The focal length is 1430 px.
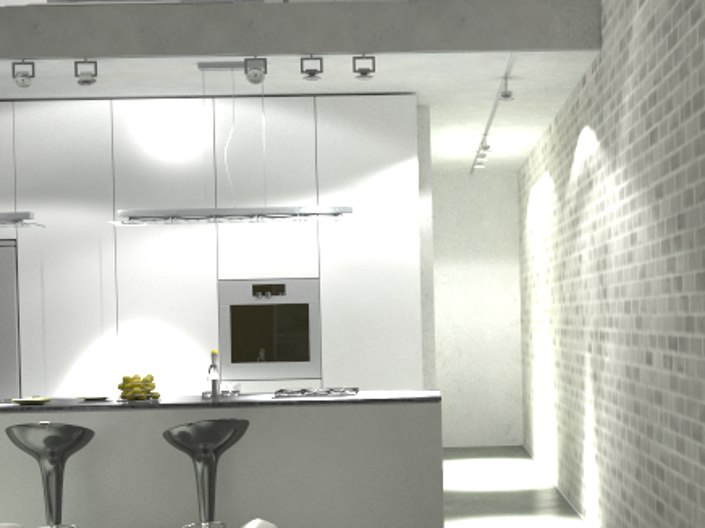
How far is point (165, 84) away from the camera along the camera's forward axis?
9642mm

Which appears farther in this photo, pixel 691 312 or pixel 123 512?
pixel 123 512

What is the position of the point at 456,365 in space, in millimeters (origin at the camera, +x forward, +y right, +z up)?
(15622, 1142, -1115)

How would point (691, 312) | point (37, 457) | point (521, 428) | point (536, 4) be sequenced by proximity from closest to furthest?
point (691, 312) → point (37, 457) → point (536, 4) → point (521, 428)

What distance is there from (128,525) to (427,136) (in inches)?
156

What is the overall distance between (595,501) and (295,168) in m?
3.09

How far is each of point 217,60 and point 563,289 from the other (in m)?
3.55

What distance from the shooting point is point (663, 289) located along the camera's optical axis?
644 centimetres

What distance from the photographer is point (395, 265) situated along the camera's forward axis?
32.8ft

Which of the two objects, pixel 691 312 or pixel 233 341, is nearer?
pixel 691 312

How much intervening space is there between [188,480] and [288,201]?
260 centimetres

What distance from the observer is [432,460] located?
804cm

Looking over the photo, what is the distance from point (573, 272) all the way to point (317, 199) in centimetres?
190

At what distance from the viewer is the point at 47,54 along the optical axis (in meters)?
8.63

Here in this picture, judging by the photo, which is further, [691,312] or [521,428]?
[521,428]

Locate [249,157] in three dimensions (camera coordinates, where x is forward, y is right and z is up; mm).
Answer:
(10066, -703, 733)

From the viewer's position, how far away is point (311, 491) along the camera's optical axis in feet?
26.4

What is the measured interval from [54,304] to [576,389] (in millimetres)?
3702

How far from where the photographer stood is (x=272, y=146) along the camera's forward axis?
33.0 feet

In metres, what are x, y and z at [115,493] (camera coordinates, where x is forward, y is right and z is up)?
(8.11, -1.32, -1.29)

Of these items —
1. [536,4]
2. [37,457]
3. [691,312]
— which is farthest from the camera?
[536,4]

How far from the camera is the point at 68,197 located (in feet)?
33.2

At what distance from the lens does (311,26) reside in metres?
8.56
